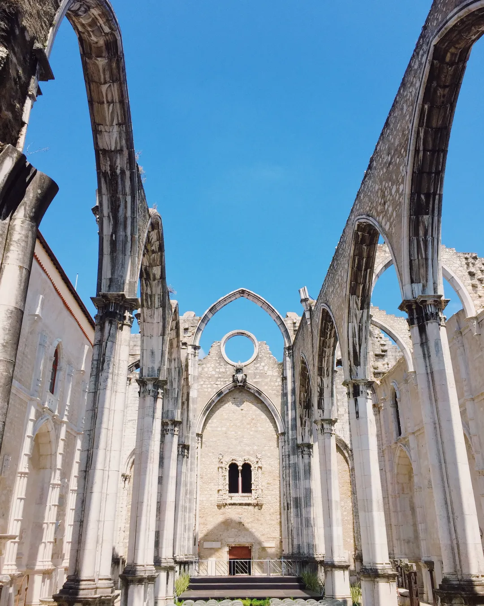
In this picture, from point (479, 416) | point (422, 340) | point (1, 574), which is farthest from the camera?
point (479, 416)

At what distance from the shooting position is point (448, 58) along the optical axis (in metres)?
7.03

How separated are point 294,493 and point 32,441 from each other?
9.58 meters

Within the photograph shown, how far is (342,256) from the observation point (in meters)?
12.0

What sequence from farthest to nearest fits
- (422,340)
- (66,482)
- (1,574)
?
(66,482) > (1,574) > (422,340)

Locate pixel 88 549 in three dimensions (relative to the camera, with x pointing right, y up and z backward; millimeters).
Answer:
(-2062, -3317, -6824)

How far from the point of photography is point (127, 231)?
8.75 metres

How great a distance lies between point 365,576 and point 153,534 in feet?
14.4

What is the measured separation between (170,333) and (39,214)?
11.9 m

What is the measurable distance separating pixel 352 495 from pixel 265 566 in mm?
4305

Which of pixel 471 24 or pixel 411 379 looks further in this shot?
pixel 411 379

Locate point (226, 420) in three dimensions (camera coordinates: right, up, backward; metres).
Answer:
(-0.66, -4.89, -21.06)

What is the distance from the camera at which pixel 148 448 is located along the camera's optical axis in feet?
36.6

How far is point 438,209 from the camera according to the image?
7.94 m

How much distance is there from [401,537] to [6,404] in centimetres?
1760

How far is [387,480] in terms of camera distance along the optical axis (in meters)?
18.3

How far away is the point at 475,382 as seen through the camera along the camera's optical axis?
43.3 ft

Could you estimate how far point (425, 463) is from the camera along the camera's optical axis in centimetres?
1579

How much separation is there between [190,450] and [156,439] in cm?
836

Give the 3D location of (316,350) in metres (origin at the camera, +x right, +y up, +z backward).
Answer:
(2.17, -1.38, -14.80)

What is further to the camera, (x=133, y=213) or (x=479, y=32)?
(x=133, y=213)

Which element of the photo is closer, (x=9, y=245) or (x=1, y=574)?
(x=9, y=245)

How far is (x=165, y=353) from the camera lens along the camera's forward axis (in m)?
12.5
